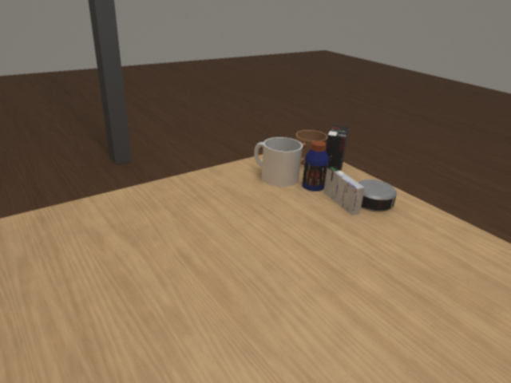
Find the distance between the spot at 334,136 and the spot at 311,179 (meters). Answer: around 0.115m
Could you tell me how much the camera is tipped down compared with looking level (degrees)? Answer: around 28 deg
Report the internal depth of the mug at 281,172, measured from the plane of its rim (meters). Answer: around 0.082m
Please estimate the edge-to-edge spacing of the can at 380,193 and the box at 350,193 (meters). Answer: around 0.015m
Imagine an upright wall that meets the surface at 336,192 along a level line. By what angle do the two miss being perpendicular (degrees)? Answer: around 90 deg
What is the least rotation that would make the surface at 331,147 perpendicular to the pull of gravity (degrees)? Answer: around 90 deg
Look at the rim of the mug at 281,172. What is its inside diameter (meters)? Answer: around 0.082m
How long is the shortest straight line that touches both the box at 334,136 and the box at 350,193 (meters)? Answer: around 0.064m
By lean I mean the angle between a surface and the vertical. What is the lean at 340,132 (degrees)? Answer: around 90 deg
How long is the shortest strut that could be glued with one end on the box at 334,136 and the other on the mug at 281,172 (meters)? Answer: around 0.057m
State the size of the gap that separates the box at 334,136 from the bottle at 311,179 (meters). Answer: around 0.030m
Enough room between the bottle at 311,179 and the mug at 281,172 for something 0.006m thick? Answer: yes
